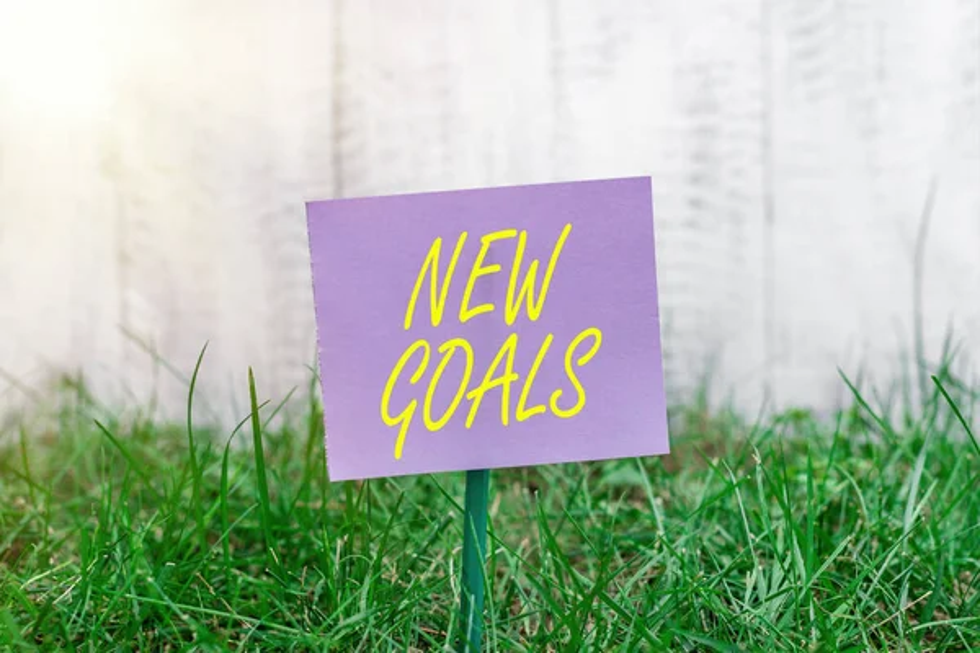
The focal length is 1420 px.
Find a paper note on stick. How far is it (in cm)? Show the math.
Pixel: (487, 328)
Endpoints: (320, 342), (657, 312)
Size in pixels = √((657 - 320)² + (342 - 312)²) = 338 px
True size ≈ 13.7 cm
Distance from the camera = focal length × true size / size in pixels = 1420 × 13.7 / 338 = 57.6 cm
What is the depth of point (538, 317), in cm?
57.8
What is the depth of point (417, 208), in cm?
57.0
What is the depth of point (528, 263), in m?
0.577
